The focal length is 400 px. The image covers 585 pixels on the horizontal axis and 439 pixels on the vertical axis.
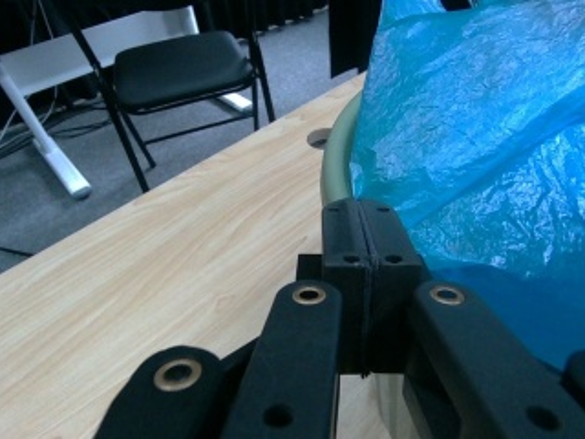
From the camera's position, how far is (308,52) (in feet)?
7.133

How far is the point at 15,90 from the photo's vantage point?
4.833 feet

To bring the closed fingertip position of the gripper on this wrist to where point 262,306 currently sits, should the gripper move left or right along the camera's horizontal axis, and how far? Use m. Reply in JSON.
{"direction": "left", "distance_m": 0.043}

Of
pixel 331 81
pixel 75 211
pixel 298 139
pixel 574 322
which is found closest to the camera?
pixel 574 322

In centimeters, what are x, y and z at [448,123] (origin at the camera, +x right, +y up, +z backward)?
(5.7, 3.5, -14.1)

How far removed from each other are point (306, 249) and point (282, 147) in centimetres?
17.9

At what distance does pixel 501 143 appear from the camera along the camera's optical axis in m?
0.126

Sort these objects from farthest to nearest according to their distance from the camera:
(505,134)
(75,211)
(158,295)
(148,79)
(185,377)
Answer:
(75,211)
(148,79)
(158,295)
(505,134)
(185,377)

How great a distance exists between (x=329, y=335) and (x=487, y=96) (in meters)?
0.125

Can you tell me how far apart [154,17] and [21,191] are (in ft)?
2.856

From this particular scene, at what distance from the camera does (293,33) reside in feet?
7.844

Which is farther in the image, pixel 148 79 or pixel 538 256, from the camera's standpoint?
pixel 148 79

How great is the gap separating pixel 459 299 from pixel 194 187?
0.429 meters

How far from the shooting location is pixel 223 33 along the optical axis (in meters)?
1.283

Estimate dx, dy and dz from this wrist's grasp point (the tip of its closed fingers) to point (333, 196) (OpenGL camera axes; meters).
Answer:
(-0.003, 0.010, -0.022)

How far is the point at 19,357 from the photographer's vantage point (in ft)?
1.107

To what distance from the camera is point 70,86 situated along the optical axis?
6.073 ft

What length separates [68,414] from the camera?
299 millimetres

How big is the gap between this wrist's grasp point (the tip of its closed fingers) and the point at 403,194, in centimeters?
2.8

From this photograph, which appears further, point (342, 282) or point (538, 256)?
point (538, 256)

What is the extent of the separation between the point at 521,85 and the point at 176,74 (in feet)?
3.604

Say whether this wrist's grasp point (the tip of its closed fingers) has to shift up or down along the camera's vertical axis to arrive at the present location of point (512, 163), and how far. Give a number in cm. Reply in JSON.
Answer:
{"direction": "up", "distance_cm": 2.0}

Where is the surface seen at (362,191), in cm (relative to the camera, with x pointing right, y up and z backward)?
(2.4, 1.0, -13.6)

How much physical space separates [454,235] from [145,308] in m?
0.310

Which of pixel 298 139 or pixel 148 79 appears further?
pixel 148 79

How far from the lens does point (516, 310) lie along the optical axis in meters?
0.105

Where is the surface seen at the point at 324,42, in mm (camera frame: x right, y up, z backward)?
(184, 1003, -2247)
